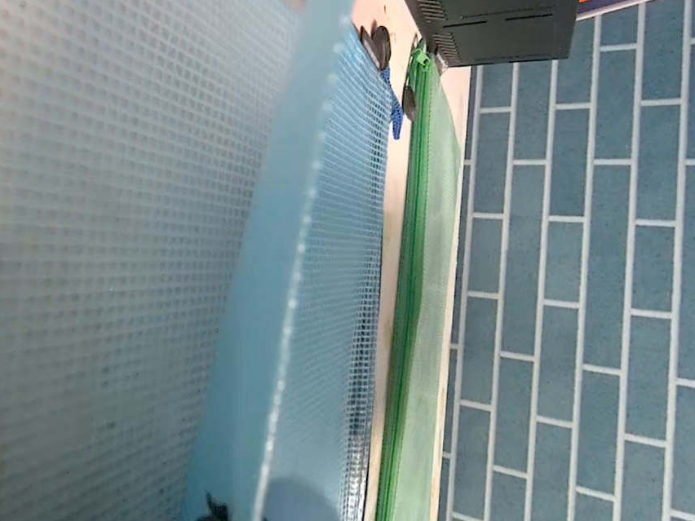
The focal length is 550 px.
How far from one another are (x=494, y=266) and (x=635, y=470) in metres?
0.238

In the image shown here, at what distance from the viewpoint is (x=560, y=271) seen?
2.304 feet

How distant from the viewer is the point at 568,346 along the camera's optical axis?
0.700 metres

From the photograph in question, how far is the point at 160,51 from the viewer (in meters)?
0.106

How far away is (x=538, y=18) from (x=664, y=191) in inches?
15.35

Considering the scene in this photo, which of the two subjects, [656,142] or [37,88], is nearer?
[37,88]

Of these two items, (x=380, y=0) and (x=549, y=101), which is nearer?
(x=380, y=0)

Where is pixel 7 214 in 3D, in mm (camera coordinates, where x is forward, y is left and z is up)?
(75, 52, 6)

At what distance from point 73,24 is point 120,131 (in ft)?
0.067

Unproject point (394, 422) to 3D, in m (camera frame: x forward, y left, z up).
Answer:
(0.360, -0.024, -0.092)

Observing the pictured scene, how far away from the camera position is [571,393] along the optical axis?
0.700m

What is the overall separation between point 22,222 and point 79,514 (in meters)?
0.055

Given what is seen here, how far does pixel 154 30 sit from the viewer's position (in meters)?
0.104

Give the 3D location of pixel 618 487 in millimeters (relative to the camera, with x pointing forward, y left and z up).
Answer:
(687, -278, -222)

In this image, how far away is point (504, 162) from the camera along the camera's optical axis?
719mm

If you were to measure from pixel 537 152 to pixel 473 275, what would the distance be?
0.157 m

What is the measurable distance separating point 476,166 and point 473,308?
0.165 metres

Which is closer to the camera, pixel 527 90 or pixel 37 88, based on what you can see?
pixel 37 88

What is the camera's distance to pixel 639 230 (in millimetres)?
677

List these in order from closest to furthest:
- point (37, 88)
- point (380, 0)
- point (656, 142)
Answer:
1. point (37, 88)
2. point (380, 0)
3. point (656, 142)

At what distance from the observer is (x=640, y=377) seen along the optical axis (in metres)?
0.679

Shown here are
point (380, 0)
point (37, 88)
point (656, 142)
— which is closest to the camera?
point (37, 88)

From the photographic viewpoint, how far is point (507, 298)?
720 mm
